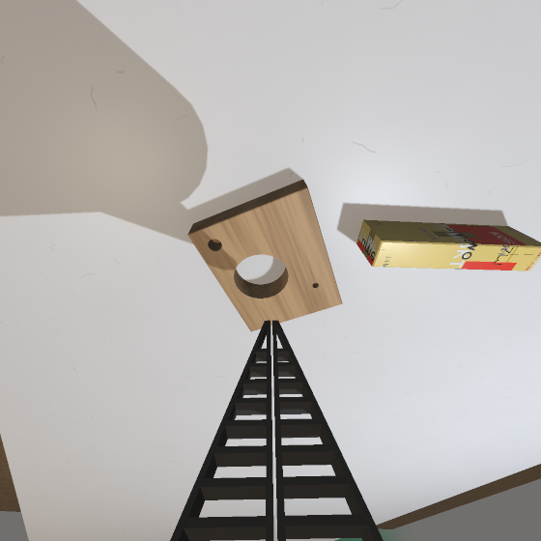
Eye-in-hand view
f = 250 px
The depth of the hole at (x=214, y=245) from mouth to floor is 11 millimetres.
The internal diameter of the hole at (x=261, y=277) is 38 millimetres.
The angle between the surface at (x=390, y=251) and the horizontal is 0°.
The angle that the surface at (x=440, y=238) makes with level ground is 89°.
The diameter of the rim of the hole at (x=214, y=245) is 9 millimetres.
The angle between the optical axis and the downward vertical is 35°.
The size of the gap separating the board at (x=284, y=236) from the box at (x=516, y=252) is 23 millimetres.
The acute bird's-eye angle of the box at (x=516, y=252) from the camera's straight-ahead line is 82°.
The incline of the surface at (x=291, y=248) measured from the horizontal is 0°.
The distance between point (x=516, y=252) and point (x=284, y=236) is 145 millimetres.
